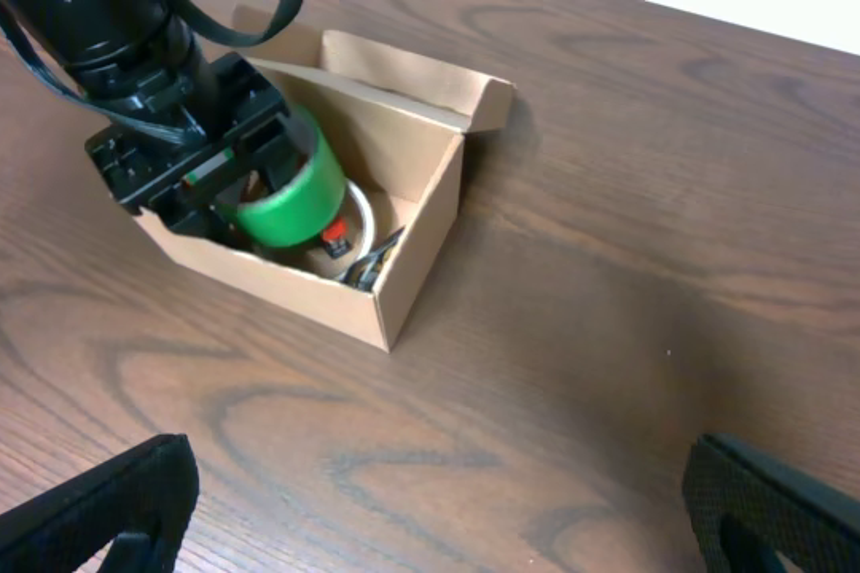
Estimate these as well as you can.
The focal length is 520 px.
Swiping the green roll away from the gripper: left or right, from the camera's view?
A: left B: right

A: left

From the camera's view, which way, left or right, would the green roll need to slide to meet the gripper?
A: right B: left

A: right

